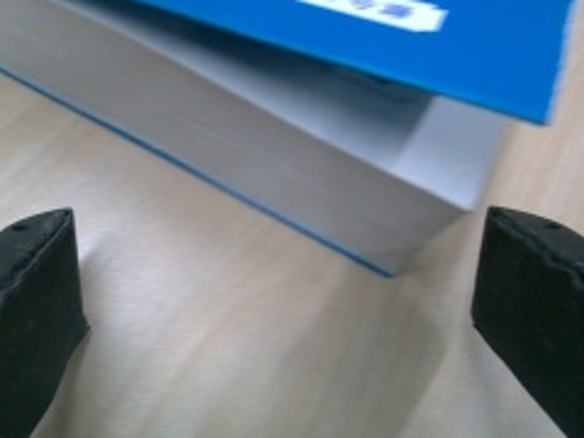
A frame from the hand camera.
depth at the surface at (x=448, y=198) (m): 0.09
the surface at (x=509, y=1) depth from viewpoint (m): 0.09
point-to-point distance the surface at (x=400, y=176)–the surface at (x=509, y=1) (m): 0.03
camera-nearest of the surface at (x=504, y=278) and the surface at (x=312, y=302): surface at (x=504, y=278)
